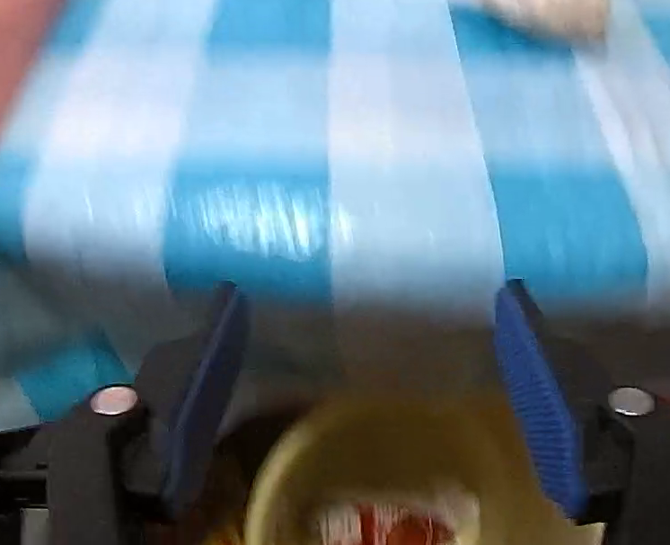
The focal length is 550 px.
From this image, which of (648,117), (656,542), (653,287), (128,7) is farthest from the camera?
(128,7)

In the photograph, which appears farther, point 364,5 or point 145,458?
point 364,5

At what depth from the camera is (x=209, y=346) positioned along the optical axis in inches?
3.82

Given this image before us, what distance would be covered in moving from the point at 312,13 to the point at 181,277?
5.25 inches

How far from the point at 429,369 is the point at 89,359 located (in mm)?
153

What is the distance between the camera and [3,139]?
0.19m

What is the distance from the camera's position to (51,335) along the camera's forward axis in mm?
227

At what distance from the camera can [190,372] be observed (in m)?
0.09

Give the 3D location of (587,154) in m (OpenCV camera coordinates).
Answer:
(0.099, -0.043, 0.197)

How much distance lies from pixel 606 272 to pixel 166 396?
0.16 meters

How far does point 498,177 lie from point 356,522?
409 mm

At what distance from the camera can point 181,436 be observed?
0.254ft

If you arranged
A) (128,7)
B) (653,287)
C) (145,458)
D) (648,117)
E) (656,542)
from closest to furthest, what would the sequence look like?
(656,542), (145,458), (653,287), (648,117), (128,7)

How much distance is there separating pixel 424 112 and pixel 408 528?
1.390 feet

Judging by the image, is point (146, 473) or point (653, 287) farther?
point (653, 287)

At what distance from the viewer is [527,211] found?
0.19 meters

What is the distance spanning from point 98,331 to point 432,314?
0.504 ft

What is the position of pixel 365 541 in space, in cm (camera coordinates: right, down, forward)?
(2.5, 26.0, 48.5)

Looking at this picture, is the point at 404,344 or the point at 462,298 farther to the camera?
the point at 404,344

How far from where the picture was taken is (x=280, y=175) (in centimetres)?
19.0

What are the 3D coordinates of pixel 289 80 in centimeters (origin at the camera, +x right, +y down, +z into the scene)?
(-1.9, -7.6, 21.1)

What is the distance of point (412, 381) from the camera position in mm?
241

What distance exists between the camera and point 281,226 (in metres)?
0.18
